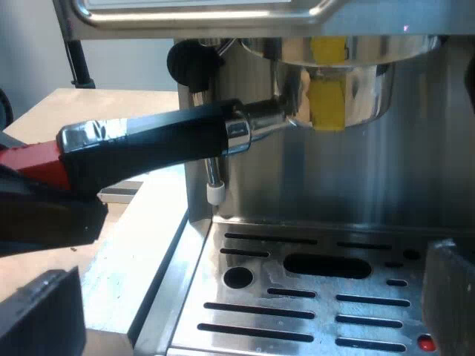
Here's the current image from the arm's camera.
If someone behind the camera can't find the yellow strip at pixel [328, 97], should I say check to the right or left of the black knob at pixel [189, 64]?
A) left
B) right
B)
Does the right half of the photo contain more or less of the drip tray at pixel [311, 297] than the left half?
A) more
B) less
A)
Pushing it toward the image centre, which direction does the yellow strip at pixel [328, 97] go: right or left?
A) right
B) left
B)
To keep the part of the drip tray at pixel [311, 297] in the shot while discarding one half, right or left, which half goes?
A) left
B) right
A)
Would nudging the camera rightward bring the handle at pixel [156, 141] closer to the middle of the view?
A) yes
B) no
B)
